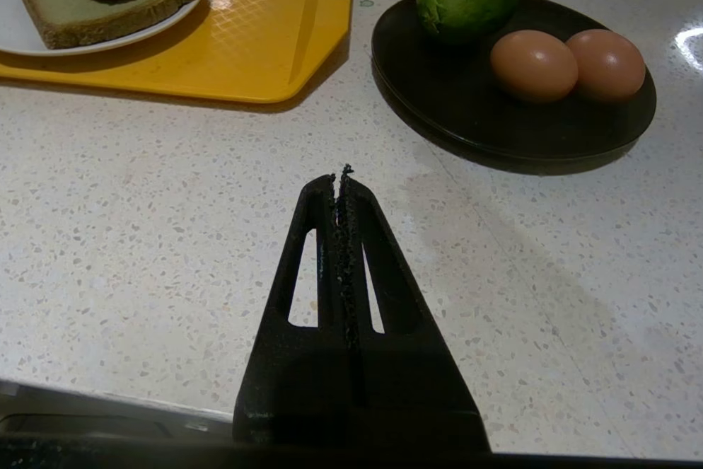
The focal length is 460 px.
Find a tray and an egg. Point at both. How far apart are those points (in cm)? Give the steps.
Tray: at (247, 49), depth: about 34.1 cm
Egg: at (532, 61), depth: about 28.7 cm
Offset in the image plane: about 18.9 cm
Depth offset = 34.1 - 28.7 = 5.4 cm
Distance = sqrt(offset in the image plane^2 + depth offset^2) = sqrt(18.9^2 + 5.4^2) = 19.7 cm
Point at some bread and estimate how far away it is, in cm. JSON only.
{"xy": [80, 20], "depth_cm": 31.5}
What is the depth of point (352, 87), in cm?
32.7
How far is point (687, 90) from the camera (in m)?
0.342
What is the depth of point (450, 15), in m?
0.311
